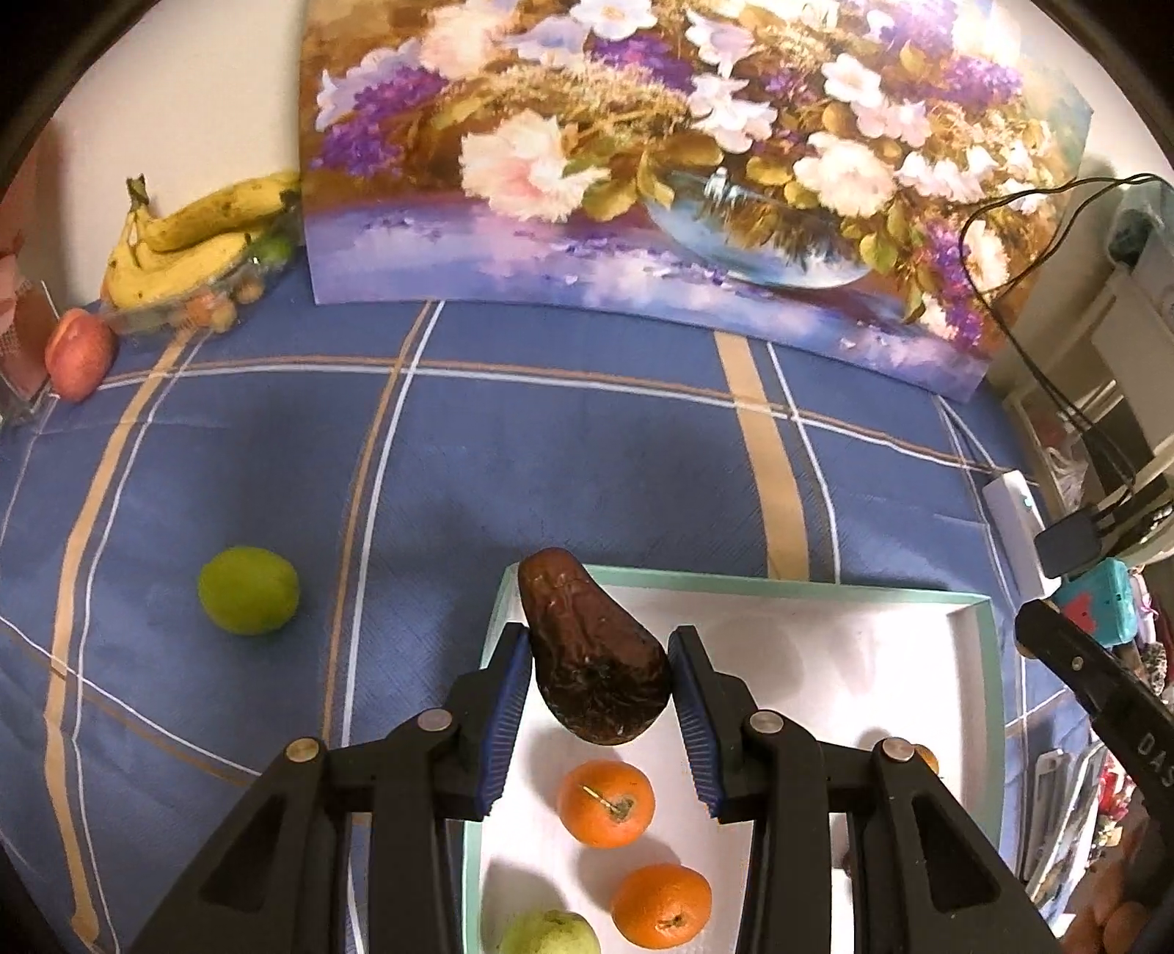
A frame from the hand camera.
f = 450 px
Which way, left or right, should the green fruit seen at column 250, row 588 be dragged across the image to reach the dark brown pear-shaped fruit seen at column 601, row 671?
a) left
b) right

b

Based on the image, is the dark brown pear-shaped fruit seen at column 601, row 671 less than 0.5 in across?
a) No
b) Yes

a

